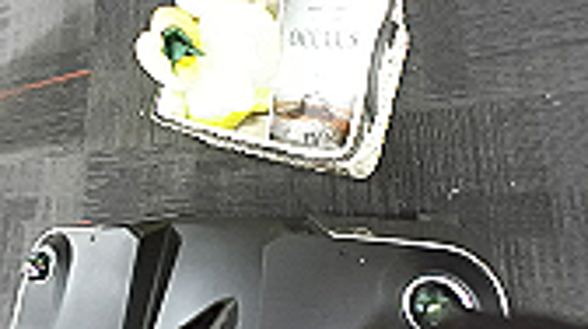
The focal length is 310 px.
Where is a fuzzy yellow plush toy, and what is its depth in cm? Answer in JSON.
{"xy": [208, 50], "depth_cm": 49.7}
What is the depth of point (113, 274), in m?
0.422
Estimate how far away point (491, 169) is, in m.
0.504
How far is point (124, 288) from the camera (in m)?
0.412
